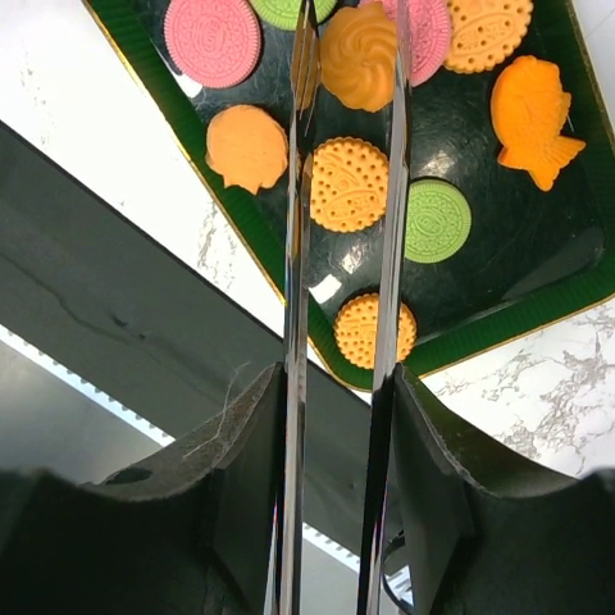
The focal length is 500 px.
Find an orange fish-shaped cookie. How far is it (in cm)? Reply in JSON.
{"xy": [531, 103], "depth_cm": 22.5}
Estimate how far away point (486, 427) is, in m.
0.34
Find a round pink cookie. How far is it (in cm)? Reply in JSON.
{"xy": [212, 35], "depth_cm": 23.1}
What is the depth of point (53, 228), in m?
0.29
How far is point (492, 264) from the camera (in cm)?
28.0
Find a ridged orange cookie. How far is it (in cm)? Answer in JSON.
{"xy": [488, 26], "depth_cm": 21.8}
